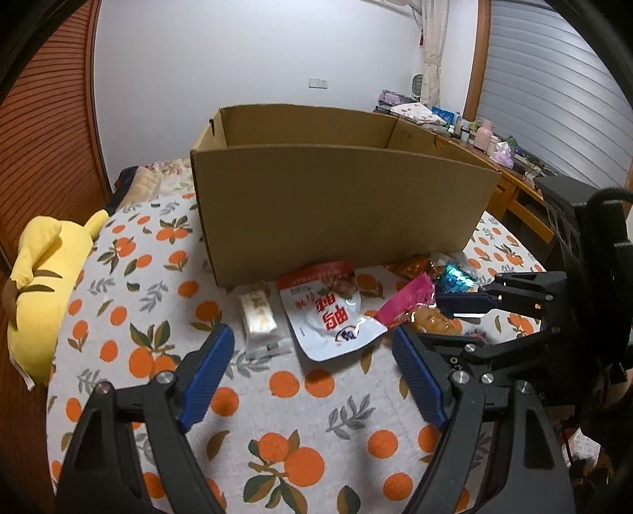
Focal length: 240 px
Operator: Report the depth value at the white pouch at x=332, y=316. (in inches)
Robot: around 7.0 in
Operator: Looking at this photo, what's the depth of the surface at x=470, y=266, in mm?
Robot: around 268 mm
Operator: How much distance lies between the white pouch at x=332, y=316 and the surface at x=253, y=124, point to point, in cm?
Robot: around 29.9 cm
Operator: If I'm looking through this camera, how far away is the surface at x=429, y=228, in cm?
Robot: around 23.0 cm
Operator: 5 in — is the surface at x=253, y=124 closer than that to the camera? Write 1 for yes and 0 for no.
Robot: 0
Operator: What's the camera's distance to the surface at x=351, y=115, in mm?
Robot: around 343 mm
